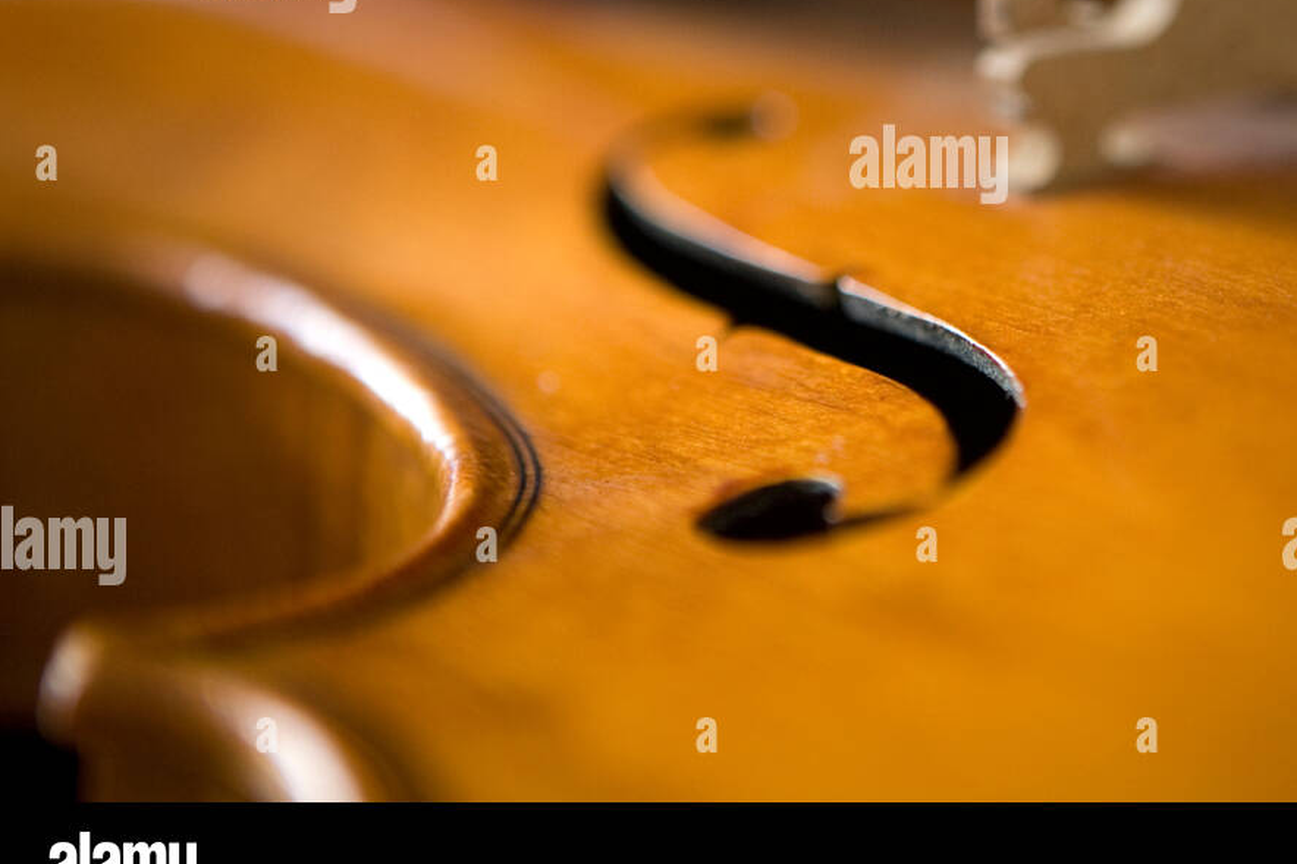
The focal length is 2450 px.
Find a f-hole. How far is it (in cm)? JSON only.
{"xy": [801, 323], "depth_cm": 15.1}
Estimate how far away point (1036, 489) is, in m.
0.123
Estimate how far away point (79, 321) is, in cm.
17.5
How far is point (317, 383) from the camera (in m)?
0.154
